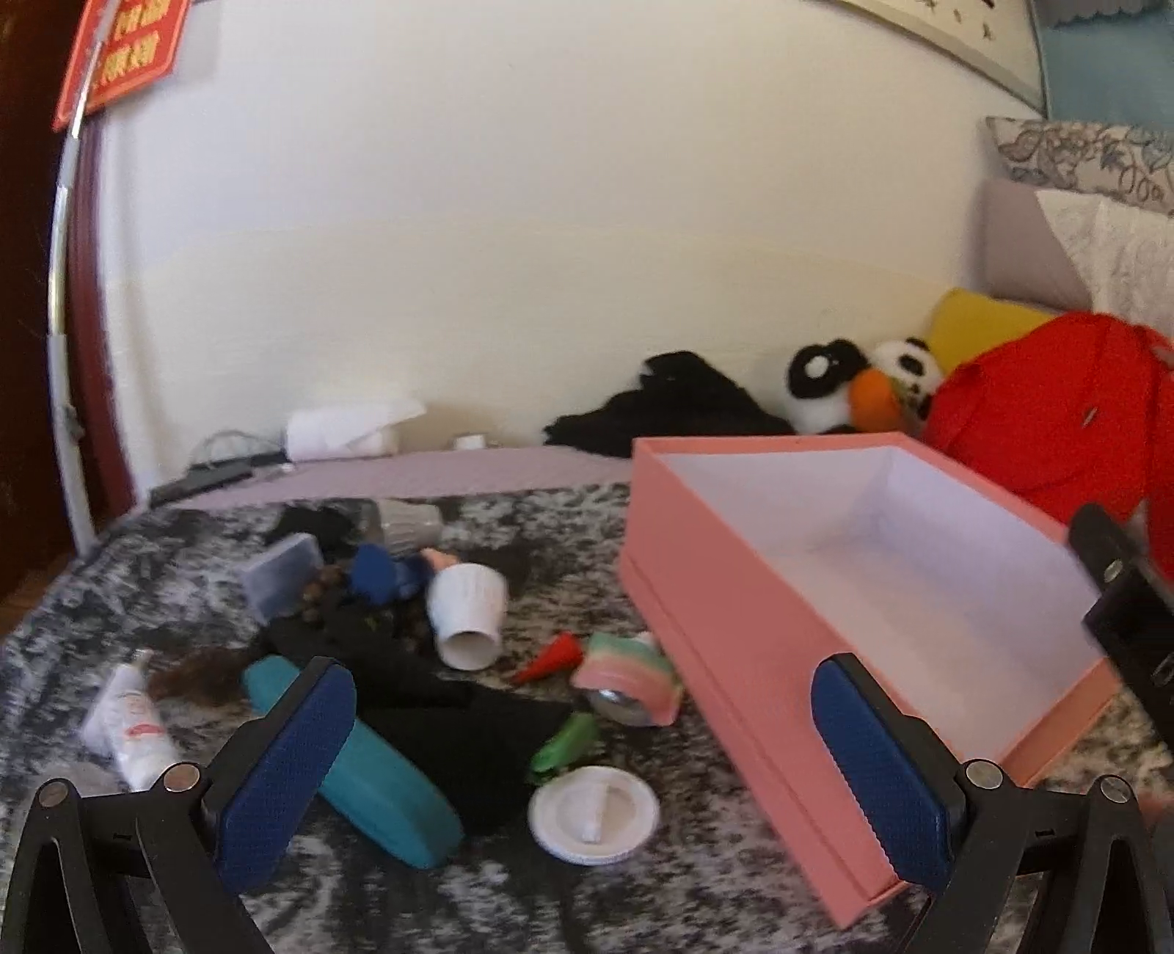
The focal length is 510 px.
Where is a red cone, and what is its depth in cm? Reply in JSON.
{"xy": [555, 655], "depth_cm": 33.2}
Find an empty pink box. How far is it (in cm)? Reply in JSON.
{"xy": [866, 580], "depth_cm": 44.3}
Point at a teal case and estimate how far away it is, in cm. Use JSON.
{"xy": [367, 771], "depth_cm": 19.5}
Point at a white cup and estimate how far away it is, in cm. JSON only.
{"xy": [470, 606], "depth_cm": 34.1}
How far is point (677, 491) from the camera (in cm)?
32.5
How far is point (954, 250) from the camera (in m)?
0.808
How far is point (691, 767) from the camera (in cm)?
26.4
